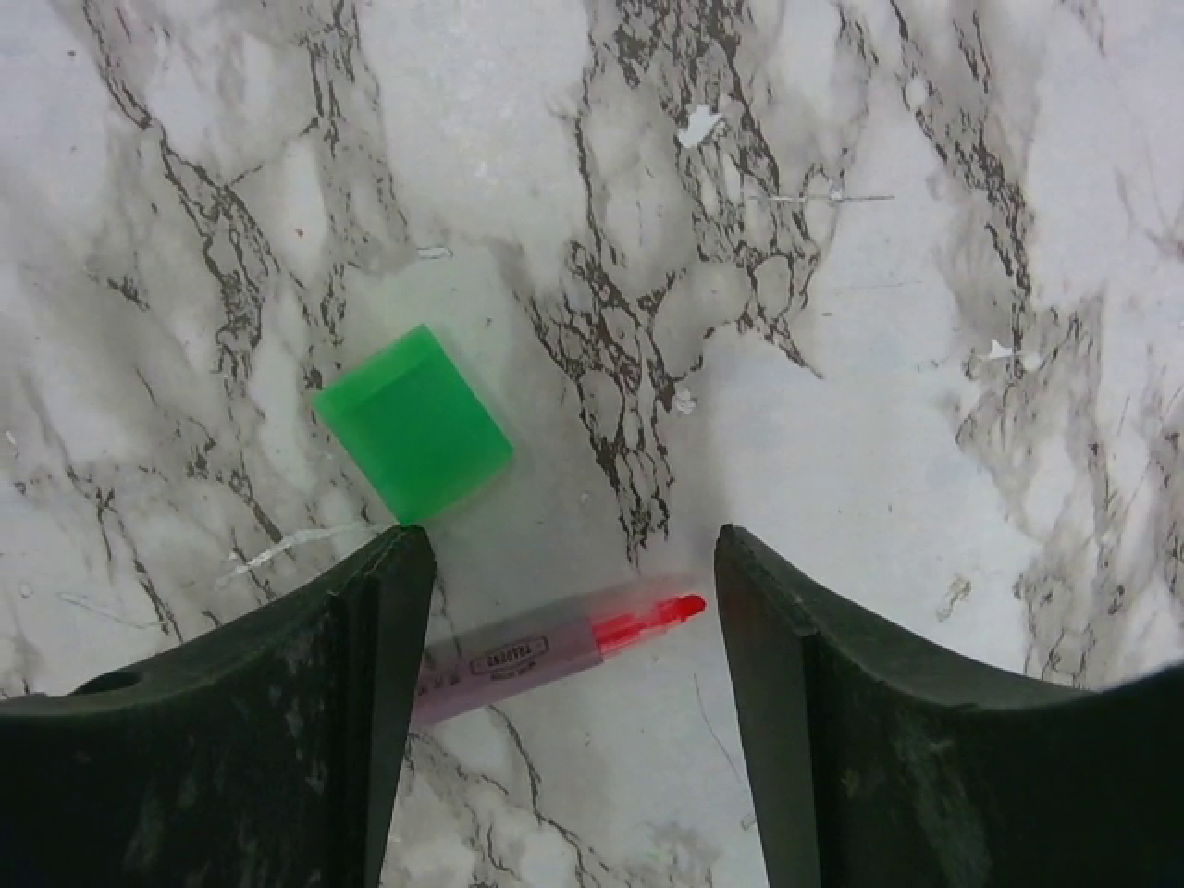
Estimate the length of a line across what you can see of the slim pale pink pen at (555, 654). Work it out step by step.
Real size: about 1.4 cm
Endpoints: (544, 618), (563, 676)
Size in pixels = sqrt((563 - 544)^2 + (676 - 618)^2) = 61 px
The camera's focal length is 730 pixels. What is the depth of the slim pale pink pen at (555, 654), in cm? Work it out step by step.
Depth = focal length * real size / size in pixels = 730 * 1.4 / 61 = 16.8 cm
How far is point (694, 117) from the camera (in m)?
0.14
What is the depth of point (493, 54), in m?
0.13
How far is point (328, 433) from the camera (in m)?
0.15
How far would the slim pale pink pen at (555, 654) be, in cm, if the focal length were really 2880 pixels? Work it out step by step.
Depth = focal length * real size / size in pixels = 2880 * 1.4 / 61 = 66.1 cm
